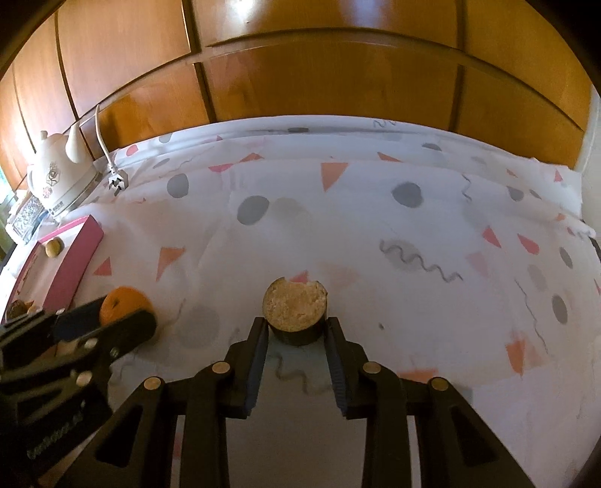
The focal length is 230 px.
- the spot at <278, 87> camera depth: 10.3in
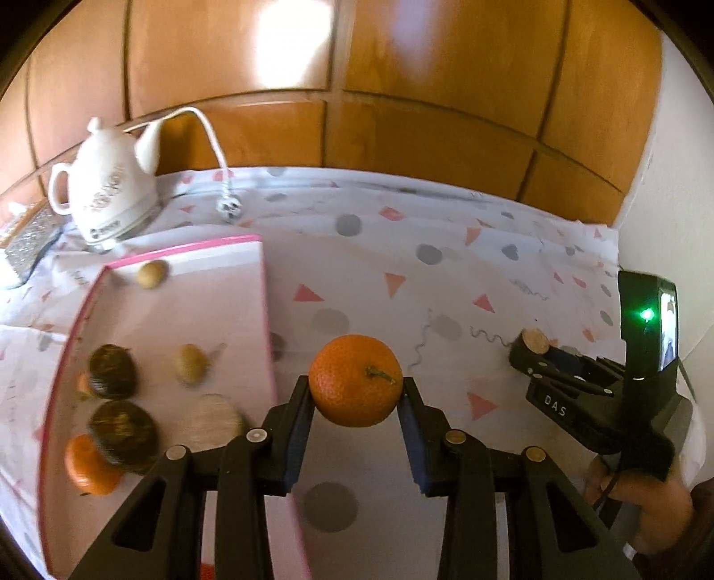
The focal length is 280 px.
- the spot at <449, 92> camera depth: 12.3in
